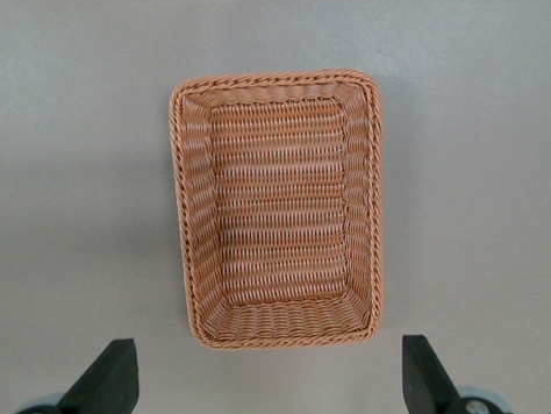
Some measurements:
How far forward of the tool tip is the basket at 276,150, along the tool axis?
Close to 42.9 centimeters.
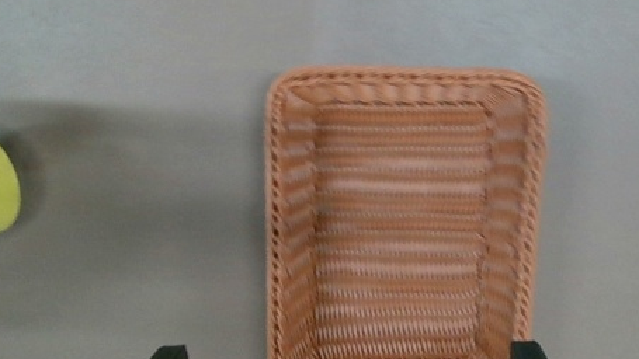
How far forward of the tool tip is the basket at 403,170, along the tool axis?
Close to 37.8 centimeters.
